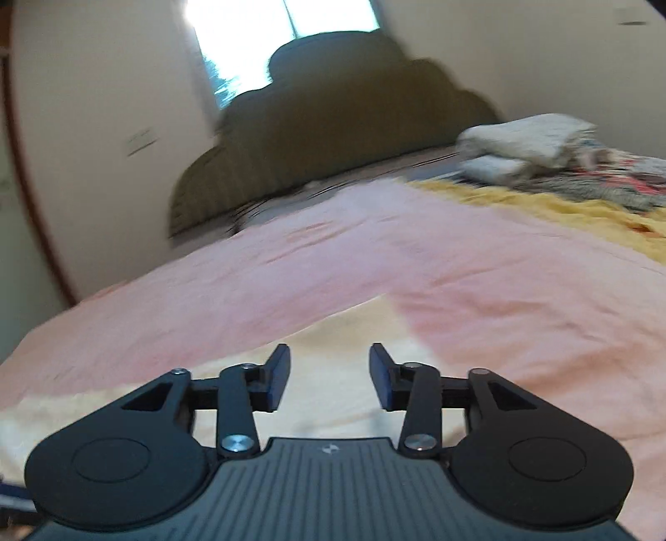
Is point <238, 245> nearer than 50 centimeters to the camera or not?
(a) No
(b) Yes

(a) No

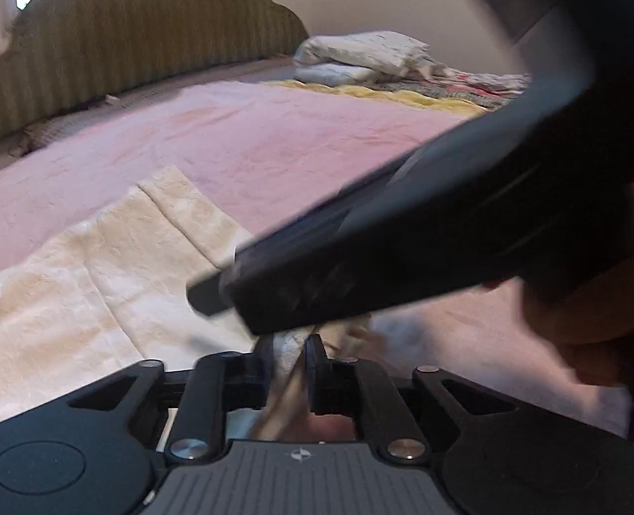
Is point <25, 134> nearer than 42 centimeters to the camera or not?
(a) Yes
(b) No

(b) No

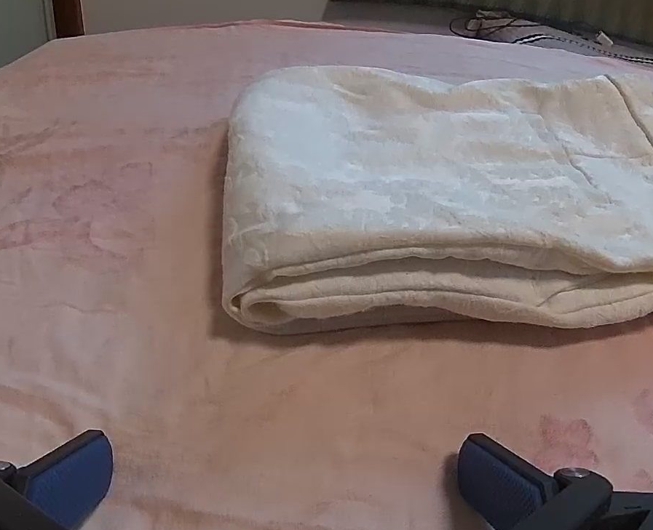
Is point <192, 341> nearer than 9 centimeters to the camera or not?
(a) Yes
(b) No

(b) No

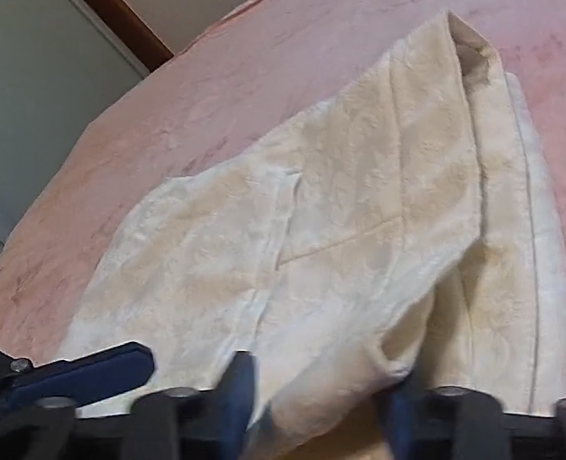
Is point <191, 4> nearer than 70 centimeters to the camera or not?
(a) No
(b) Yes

(a) No

